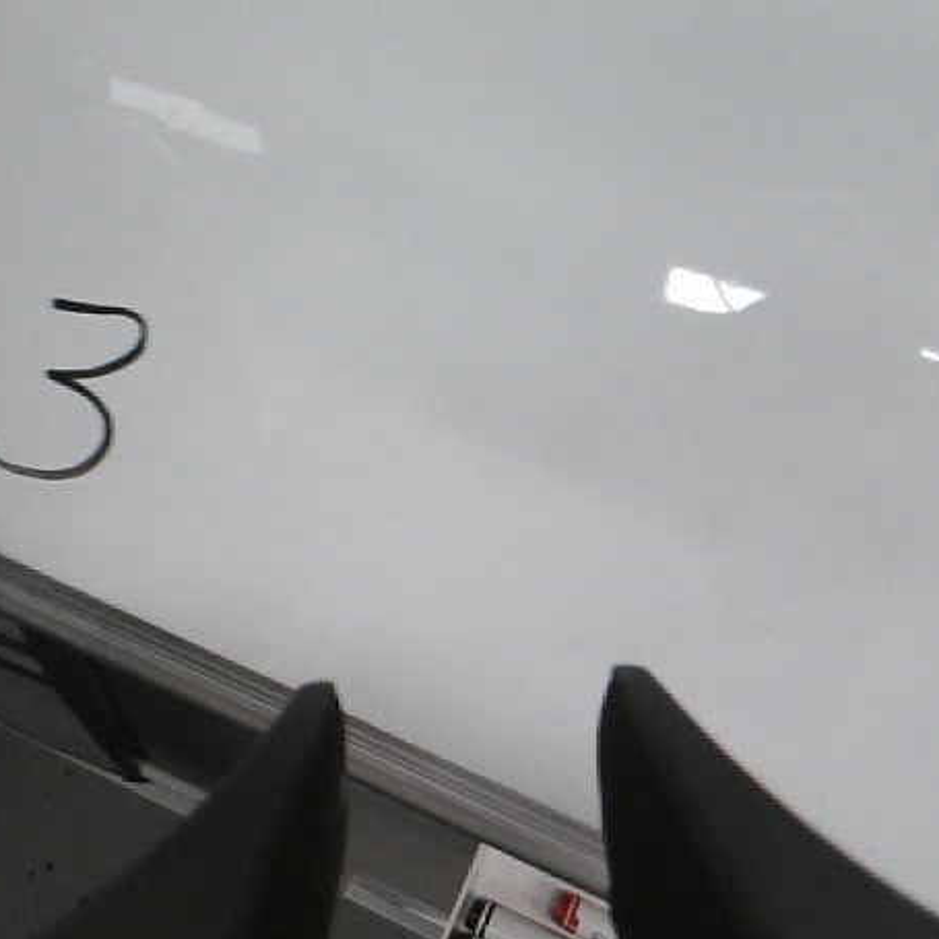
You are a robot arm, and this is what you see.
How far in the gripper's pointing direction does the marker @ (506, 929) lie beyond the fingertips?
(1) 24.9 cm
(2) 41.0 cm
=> 1
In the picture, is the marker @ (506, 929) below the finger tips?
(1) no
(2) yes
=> 2
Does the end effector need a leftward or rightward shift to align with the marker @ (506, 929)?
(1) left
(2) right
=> 2
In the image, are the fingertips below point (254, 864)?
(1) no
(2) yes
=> 1
